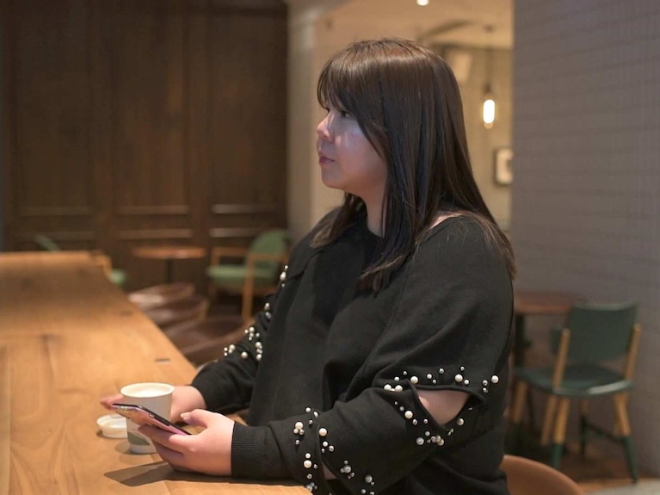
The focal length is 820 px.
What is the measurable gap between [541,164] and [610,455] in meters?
1.67

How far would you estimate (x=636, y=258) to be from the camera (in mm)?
4075

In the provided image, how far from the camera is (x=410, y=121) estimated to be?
133cm

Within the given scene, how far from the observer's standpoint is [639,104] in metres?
4.01

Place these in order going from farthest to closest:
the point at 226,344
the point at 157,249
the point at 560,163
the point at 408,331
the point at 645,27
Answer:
the point at 157,249, the point at 560,163, the point at 645,27, the point at 226,344, the point at 408,331

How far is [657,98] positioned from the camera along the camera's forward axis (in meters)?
3.88

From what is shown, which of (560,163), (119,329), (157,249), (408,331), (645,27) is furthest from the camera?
(157,249)

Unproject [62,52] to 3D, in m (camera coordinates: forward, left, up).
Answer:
(7.84, 2.56, 1.86)

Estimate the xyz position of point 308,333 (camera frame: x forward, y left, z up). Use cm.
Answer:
(148, 4, -15)

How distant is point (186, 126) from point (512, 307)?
291 inches

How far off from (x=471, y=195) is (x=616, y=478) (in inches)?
122

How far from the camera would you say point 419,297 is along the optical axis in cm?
126

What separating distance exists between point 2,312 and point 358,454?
2.03m

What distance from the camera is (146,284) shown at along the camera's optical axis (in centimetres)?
833

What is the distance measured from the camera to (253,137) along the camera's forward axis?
8652 millimetres

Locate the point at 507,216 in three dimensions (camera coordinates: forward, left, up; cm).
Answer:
(945, -203, 36)

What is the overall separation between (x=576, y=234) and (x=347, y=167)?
11.3 ft

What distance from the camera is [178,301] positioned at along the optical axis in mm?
4534

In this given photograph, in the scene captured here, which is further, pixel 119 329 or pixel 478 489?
pixel 119 329

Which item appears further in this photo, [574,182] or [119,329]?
[574,182]

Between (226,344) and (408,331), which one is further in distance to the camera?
(226,344)

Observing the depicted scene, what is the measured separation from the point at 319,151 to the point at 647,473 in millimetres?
3355

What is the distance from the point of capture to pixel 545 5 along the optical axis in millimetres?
4726
